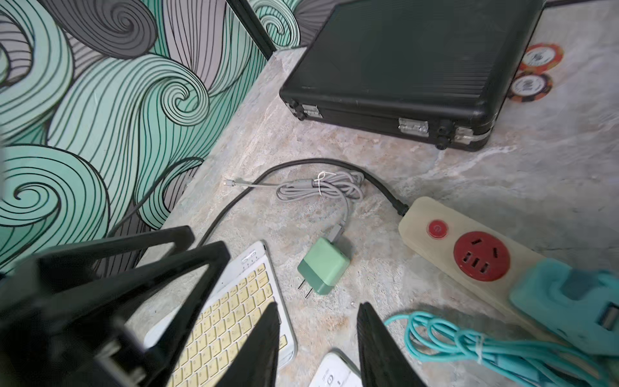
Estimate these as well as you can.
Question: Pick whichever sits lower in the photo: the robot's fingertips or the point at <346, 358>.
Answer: the point at <346, 358>

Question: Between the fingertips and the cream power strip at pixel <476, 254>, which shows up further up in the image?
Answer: the cream power strip at pixel <476, 254>

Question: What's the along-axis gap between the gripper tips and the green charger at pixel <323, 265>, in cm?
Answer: 11.4 cm

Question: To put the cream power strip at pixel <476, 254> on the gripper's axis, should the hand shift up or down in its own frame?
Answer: down

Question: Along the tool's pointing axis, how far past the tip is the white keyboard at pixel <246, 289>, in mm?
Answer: 148 mm

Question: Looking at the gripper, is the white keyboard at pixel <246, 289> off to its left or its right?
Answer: left

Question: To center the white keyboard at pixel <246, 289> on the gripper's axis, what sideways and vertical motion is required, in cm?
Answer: 9.6 cm left, 15.9 cm down

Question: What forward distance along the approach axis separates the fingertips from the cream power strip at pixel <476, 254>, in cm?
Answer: 7.5 cm

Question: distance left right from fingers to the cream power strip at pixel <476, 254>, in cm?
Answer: 13.0 cm right

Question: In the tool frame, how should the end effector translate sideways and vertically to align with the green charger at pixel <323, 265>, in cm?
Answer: 0.8 cm right, 8.3 cm down

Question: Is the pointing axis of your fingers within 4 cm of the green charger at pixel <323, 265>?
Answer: no

